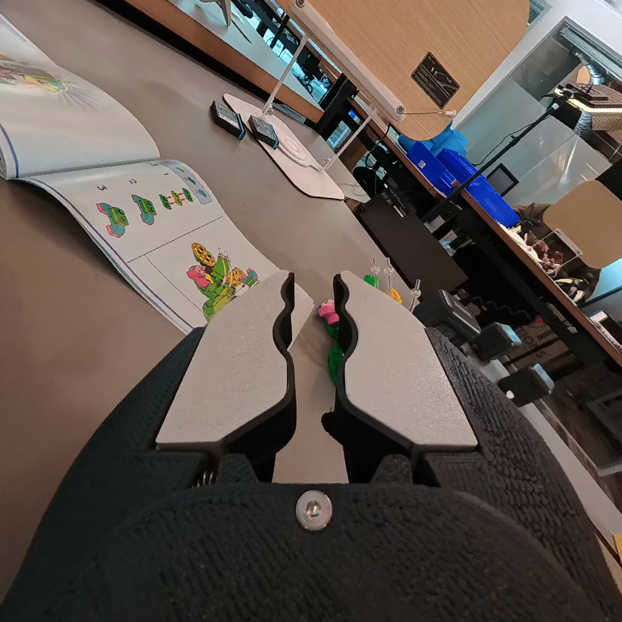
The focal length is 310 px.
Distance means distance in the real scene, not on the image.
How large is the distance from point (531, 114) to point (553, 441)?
3941 millimetres

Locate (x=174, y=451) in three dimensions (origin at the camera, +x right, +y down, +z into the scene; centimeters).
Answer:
(-2.7, 2.8, 6.5)

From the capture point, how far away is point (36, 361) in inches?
5.44

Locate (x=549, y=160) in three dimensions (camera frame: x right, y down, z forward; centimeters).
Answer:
(242.6, -153.5, 302.5)

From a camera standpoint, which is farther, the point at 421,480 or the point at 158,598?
the point at 421,480

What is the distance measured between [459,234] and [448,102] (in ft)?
9.725

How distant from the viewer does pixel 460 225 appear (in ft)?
5.265

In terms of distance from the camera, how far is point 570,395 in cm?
402.9

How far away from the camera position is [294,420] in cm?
8.2

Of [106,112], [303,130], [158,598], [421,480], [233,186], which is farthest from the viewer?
[303,130]

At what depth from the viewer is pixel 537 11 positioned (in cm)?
285.2

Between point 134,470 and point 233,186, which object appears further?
point 233,186

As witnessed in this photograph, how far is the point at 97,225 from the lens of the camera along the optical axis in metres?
0.182

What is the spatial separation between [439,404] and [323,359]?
7.65 inches

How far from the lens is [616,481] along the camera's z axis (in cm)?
337.5

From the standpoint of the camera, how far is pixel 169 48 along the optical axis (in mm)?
458

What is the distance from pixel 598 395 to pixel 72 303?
500.2cm
